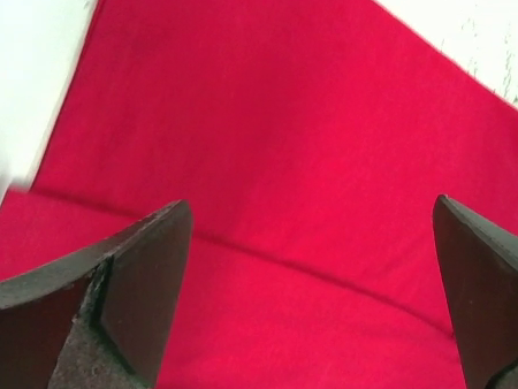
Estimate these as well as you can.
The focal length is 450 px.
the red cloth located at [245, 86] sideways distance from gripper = 4.2 cm left
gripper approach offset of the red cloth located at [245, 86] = 13.4 cm
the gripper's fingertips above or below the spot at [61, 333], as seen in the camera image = above
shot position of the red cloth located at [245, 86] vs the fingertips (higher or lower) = higher
